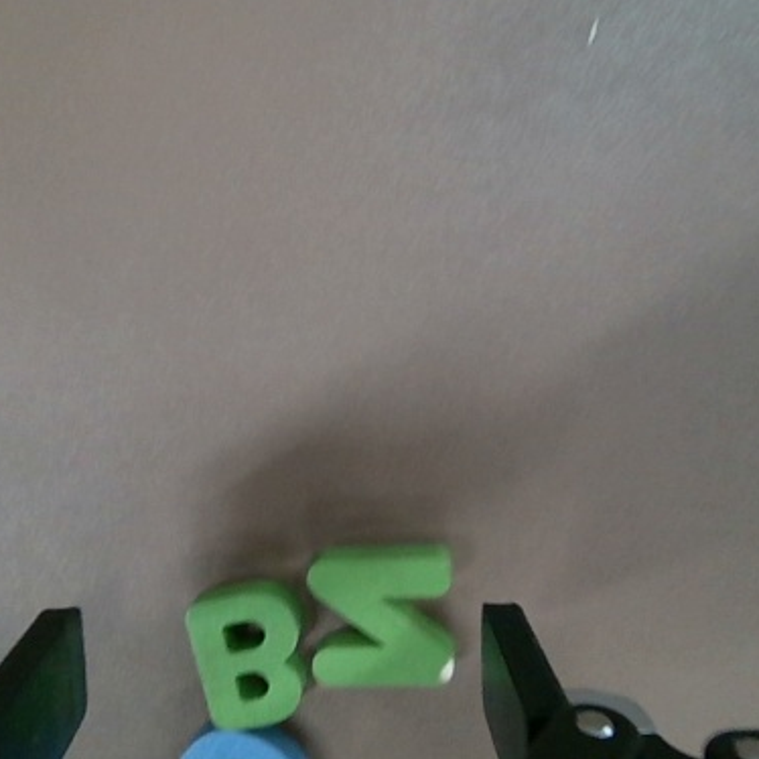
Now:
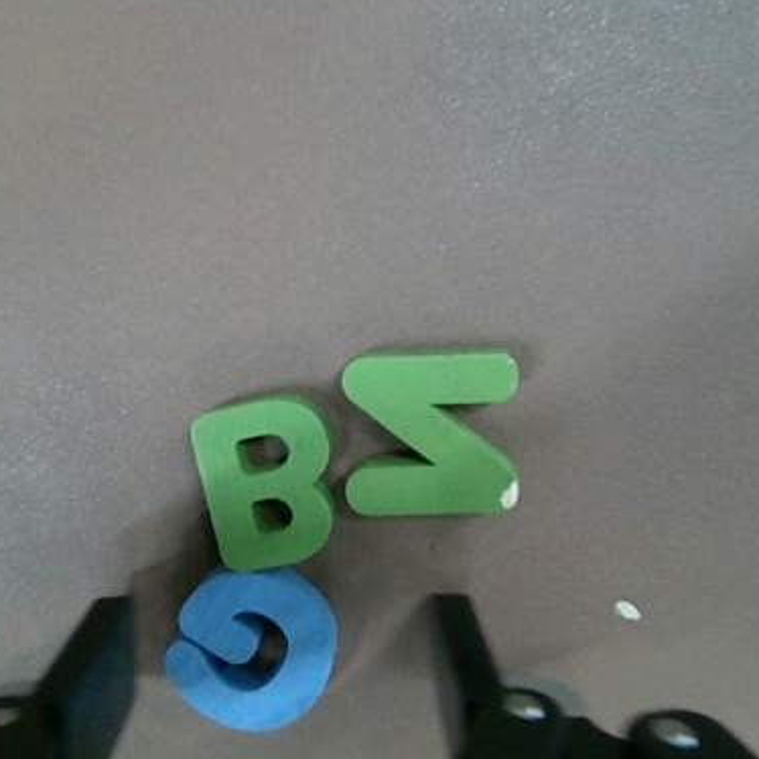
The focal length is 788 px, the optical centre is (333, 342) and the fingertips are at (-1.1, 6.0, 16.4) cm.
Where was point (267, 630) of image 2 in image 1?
out of view
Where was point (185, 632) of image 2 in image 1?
out of view
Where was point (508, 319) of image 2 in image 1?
[447, 518]
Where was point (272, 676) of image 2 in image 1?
out of view
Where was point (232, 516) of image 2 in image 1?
[219, 686]
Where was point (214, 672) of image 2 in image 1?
out of view
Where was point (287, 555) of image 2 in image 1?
[265, 718]
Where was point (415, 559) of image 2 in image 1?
[372, 719]
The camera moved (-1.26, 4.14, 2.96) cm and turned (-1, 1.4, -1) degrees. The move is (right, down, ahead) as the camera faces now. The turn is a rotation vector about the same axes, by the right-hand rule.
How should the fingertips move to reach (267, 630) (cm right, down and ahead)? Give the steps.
Match in image 1: out of view, so can't triangulate
Depth ≈ 15.5 cm
Right of the camera = (x − centre x) × depth ÷ focal length = (267 − 333) × 15.5 ÷ 788 = -1.3 cm
Down from the camera = (y − centre y) × depth ÷ focal length = (630 − 342) × 15.5 ÷ 788 = 5.7 cm
From the fingertips = (right, down, depth) − fingertips = (-1.3, 5.7, 15.5) − (-1.1, 6.0, 16.4) = (-0.2, -0.3, -0.9) cm
Would closing now pinch that exact spot? yes
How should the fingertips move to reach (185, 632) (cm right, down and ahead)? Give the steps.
Match in image 1: out of view, so can't triangulate
Depth ≈ 15.0 cm
Right of the camera = (x − centre x) × depth ÷ focal length = (185 − 333) × 15.0 ÷ 788 = -2.8 cm
Down from the camera = (y − centre y) × depth ÷ focal length = (632 − 342) × 15.0 ÷ 788 = 5.5 cm
From the fingertips = (right, down, depth) − fingertips = (-2.8, 5.5, 15.0) − (-1.1, 6.0, 16.4) = (-1.7, -0.5, -1.4) cm
Would closing now pinch that exact spot? yes
